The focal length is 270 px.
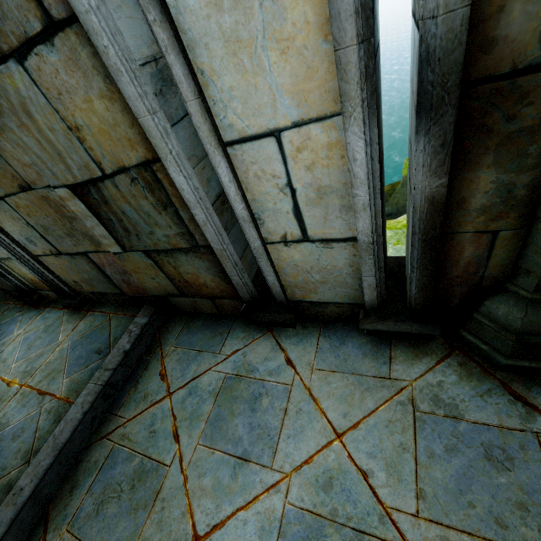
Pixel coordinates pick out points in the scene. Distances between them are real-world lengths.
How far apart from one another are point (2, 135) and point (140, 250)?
109 centimetres

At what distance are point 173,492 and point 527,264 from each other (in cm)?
231

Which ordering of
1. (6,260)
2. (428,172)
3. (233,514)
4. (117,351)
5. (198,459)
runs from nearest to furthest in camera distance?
(428,172), (233,514), (198,459), (117,351), (6,260)

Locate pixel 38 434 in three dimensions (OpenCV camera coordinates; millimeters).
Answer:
(-1952, 1376, 2275)

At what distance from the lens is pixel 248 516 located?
4.81 feet

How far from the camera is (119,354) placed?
242 centimetres

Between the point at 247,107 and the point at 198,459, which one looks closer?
the point at 247,107

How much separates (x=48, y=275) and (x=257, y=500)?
3.37 metres

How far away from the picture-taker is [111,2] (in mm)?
1086

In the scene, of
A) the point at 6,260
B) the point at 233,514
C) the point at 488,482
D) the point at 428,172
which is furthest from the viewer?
the point at 6,260

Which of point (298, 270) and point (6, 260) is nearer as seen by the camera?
point (298, 270)

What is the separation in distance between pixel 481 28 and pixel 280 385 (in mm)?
1996

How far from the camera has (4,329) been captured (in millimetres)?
3686

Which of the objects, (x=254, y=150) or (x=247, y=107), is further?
(x=254, y=150)

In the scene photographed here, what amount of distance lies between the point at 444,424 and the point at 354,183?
139 cm

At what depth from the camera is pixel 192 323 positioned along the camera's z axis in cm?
265

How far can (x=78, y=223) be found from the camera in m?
2.24

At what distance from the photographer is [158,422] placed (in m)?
2.02

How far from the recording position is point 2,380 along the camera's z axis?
2.92 m

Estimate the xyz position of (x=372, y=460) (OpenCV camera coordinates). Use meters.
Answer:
(0.55, 1.03, 1.47)

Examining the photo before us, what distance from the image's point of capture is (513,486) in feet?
4.09

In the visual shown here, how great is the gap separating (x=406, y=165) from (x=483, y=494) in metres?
12.9

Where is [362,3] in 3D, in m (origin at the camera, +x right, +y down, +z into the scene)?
(0.29, -0.85, 0.86)
